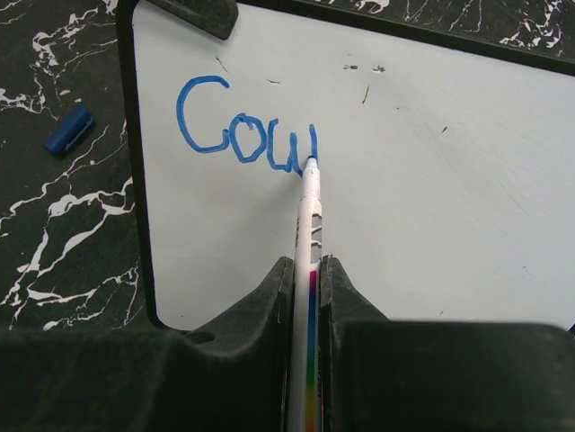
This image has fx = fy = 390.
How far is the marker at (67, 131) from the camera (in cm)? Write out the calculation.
Physical size: about 4.0 cm
Endpoints: (50, 151), (87, 111)
Size in pixels = sqrt((87 - 50)^2 + (151 - 111)^2) = 54 px
Distance = focal length * physical size / size in pixels = 390 * 4.0 / 54 = 28.9 cm
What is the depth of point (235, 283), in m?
0.23
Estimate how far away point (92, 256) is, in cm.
27.7
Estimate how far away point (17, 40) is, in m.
0.30
